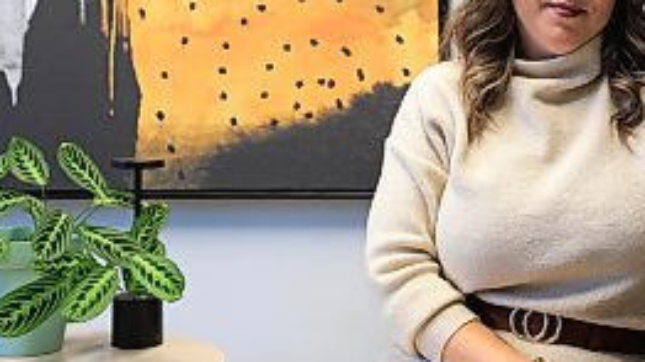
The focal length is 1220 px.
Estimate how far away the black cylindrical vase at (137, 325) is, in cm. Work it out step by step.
Opposite edges: (137, 293), (137, 350)
Real span ≈ 9.0 cm
Apparent span = 350 - 293 = 57 px
Distance from the camera = focal length × real span / apparent span = 1220 × 9.0 / 57 = 192.6 cm
